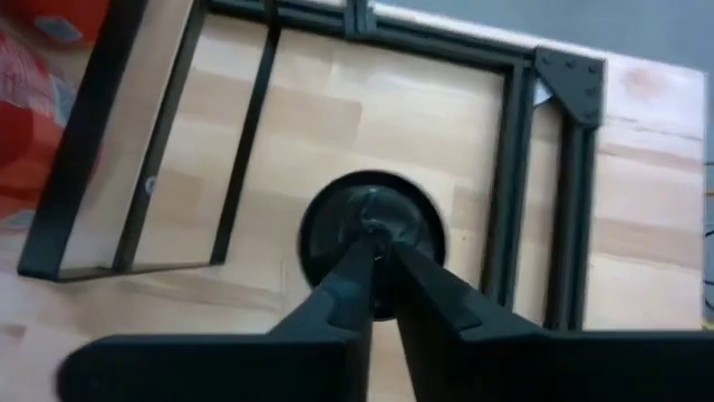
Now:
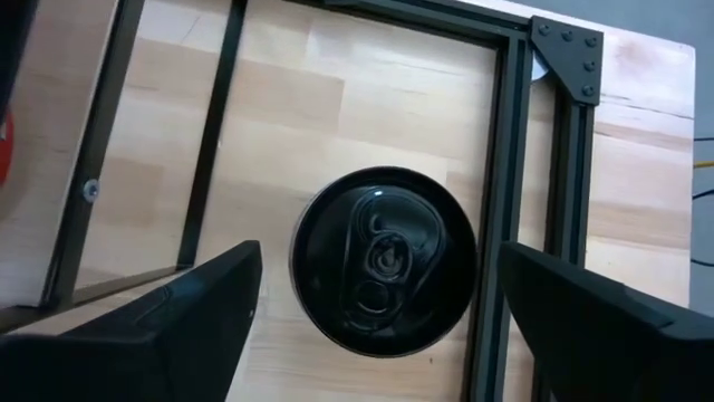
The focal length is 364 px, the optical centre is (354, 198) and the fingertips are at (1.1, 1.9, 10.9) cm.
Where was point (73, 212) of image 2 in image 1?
[137, 201]
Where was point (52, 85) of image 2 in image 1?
[131, 105]
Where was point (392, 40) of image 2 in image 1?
[405, 68]
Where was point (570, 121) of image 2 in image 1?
[574, 141]
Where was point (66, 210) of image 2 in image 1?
[134, 198]
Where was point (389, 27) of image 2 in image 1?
[403, 57]
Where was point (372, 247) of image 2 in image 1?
[361, 233]
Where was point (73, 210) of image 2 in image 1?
[137, 199]
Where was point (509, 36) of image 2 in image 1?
[514, 64]
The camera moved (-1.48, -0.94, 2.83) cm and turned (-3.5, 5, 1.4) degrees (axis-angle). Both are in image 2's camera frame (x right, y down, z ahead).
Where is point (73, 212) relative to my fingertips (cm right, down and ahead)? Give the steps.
Same point in image 1: (137, 201)
Lens distortion: small
Without the rotation = (137, 201) rotated by (3.5, -5, -1.4) degrees = (91, 184)
Disparity in y = 184 − 212 = -28 px
Pixels from centre = 184 − 198 = -14 px
Depth = (focal length × move down − pixels from centre × move ahead) / disparity = (364 × (-0.94) − (-14) × 2.83) / (-28) = (-342.16 − (-39.62)) / (-28) = -302.54 / (-28) = 10.8 cm
Right of the camera ≈ -8.5 cm
Down from the camera ≈ 0.4 cm
Offset = (right, down, depth) − fingertips = (-8.5, 0.4, 10.8) − (1.1, 1.9, 10.9) = (-9.6, -1.5, -0.1) cm
Would the fingertips close on that exact spot? no
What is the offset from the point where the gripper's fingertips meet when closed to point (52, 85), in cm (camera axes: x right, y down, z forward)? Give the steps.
Same point in image 1: (131, 105)
Lens distortion: small
Without the rotation = (131, 105) rotated by (3.5, -5, -1.4) degrees = (77, 81)
Disparity in x = 77 − 52 = 25 px
Pixels from centre = 77 − 354 = -277 px
Depth = (focal length × move right − pixels from centre × move ahead) / disparity = (364 × (-1.48) − (-277) × 2.83) / 25 = (-538.72 − (-783.91)) / 25 = 245.19 / 25 = 9.8 cm
Right of the camera = (x − centre x) × depth / focal length = (52 − 354) × 9.8 / 364 = -8.1 cm
Down from the camera = (y − centre y) × depth / focal length = (85 − 198) × 9.8 / 364 = -3.0 cm
Offset = (right, down, depth) − fingertips = (-8.1, -3.0, 9.8) − (1.1, 1.9, 10.9) = (-9.2, -4.9, -1.1) cm
Would the fingertips close on that exact spot? no
